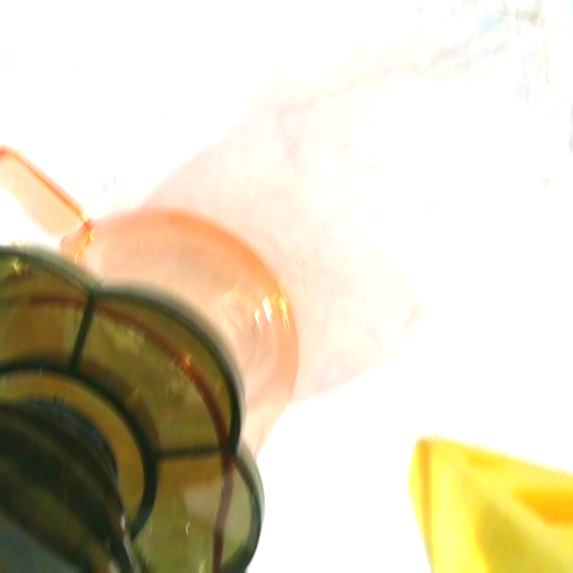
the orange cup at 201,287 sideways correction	left: 1.3 cm
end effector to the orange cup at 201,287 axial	9.5 cm
